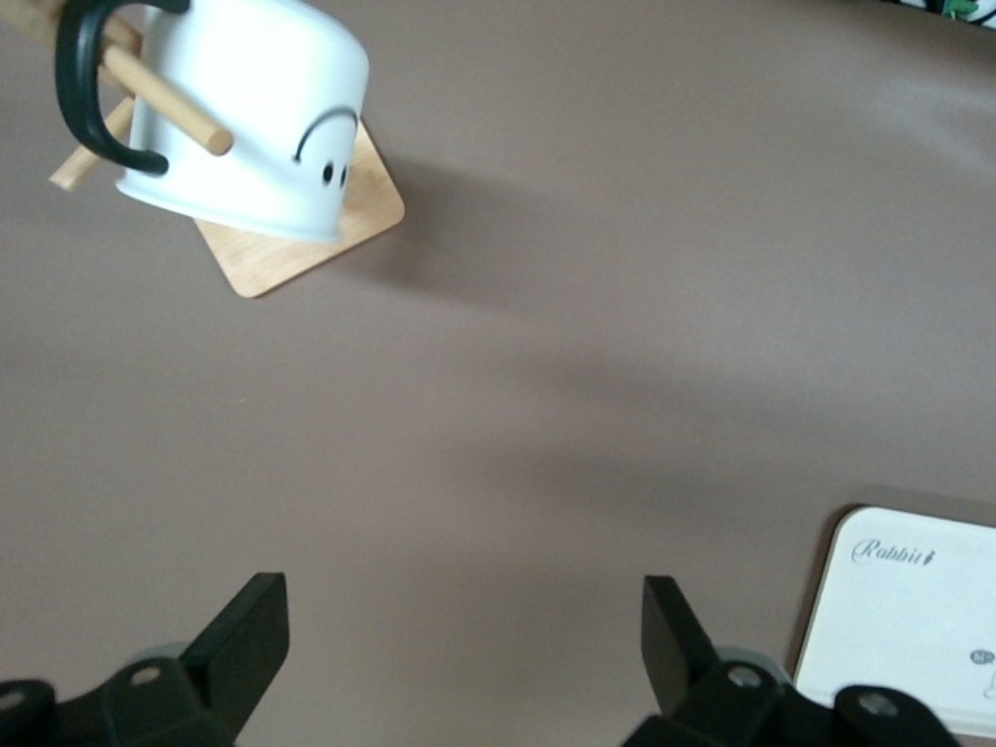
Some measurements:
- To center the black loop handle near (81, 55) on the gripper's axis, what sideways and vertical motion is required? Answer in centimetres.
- Left: 12.9 cm, then up: 16.6 cm
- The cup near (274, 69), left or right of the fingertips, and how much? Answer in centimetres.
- Left: 7.5 cm
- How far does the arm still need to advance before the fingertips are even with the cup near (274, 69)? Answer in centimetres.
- 7.3 cm
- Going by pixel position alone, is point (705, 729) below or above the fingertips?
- Below
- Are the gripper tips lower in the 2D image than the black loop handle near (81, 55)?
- Yes
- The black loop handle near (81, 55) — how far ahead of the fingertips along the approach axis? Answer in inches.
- 1.9 in
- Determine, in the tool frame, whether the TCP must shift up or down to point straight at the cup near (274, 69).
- Up
